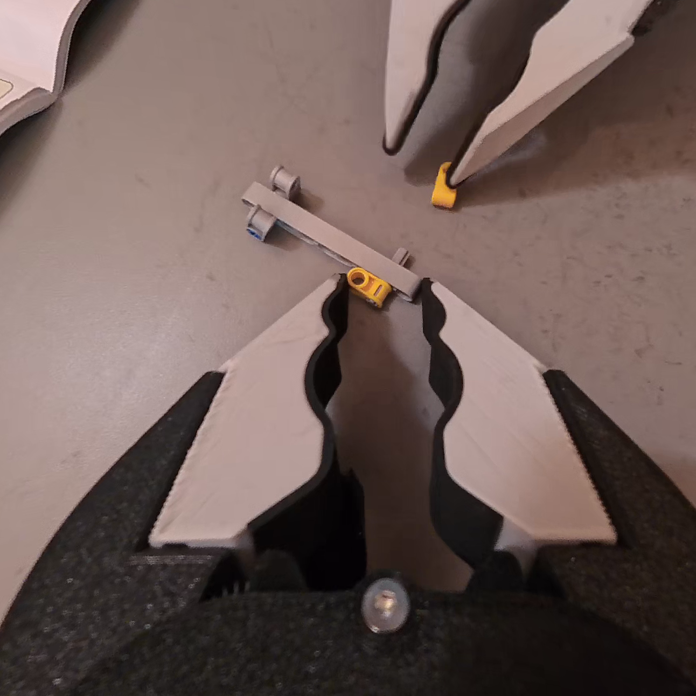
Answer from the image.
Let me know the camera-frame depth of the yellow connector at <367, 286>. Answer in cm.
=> 14.8 cm
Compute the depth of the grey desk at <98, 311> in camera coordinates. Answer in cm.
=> 15.7 cm
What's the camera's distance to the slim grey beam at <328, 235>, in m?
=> 0.151 m
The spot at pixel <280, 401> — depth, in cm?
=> 8.9 cm
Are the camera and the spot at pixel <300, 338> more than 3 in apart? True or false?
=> True
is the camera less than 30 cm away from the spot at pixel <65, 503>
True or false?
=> True
